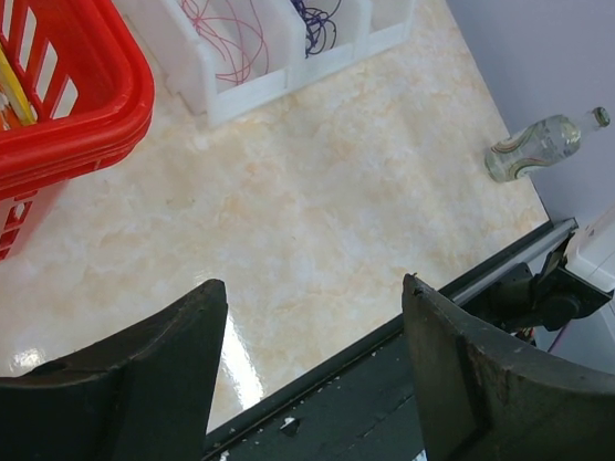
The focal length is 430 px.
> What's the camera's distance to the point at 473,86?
73.0 cm from the camera.
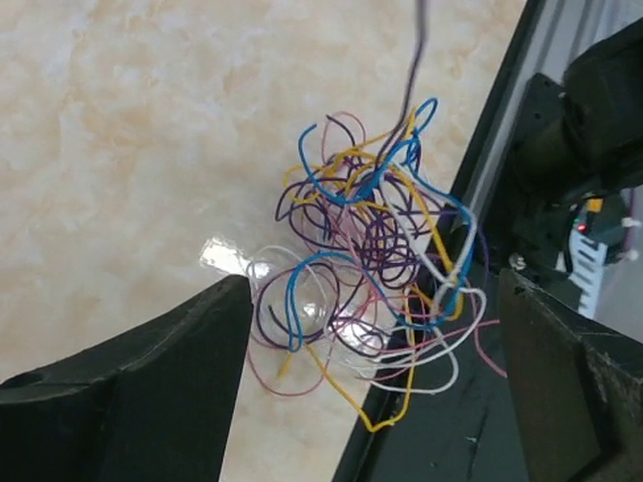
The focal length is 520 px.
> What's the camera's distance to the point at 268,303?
31.8 cm from the camera.
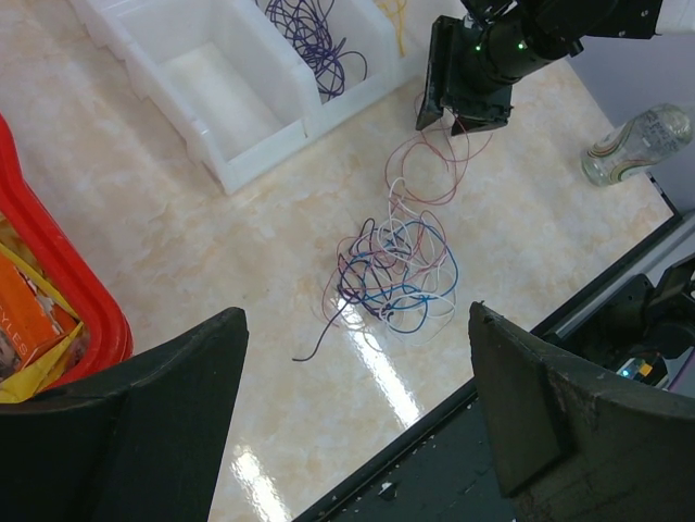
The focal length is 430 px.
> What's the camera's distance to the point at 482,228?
52.1 cm from the camera.
